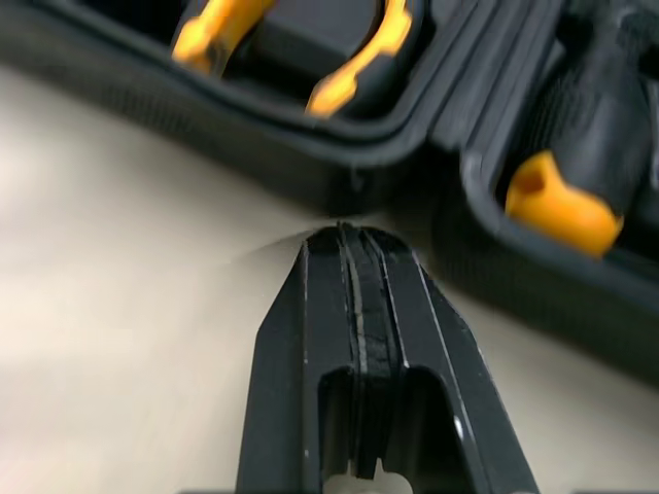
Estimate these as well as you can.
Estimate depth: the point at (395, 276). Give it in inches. 2.7 in
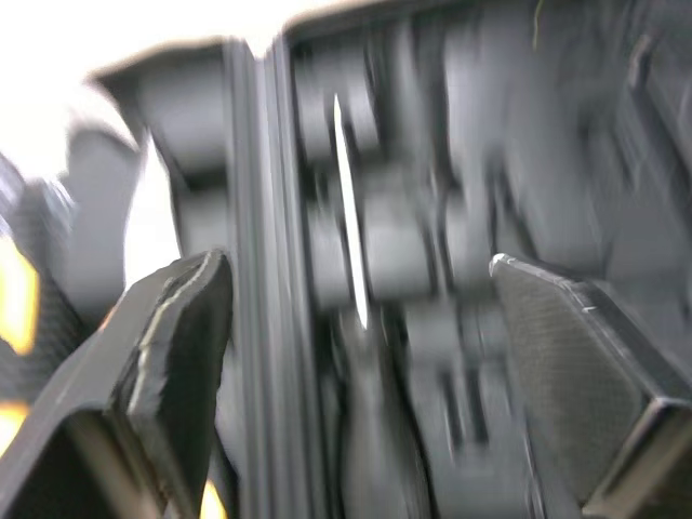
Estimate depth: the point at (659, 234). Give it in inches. 5.6 in
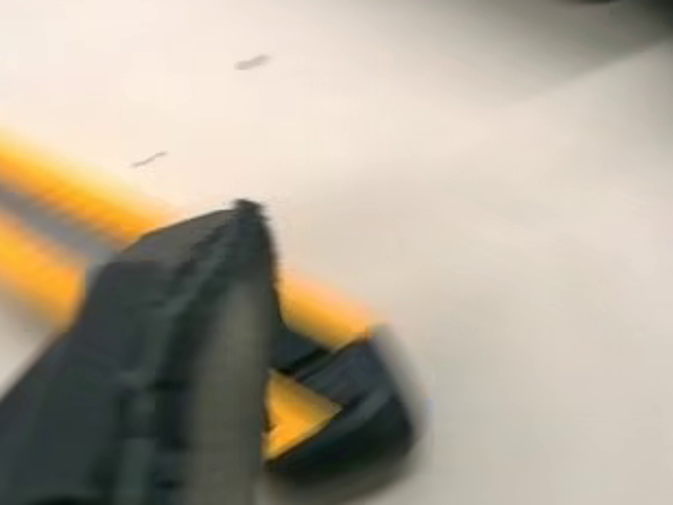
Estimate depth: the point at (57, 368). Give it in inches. 2.6 in
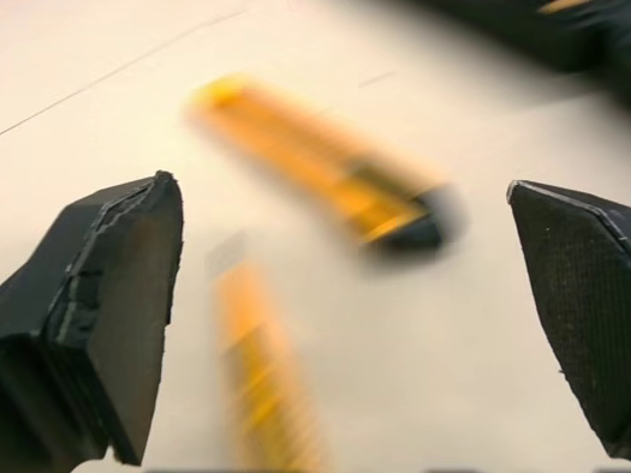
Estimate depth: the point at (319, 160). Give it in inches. 8.2 in
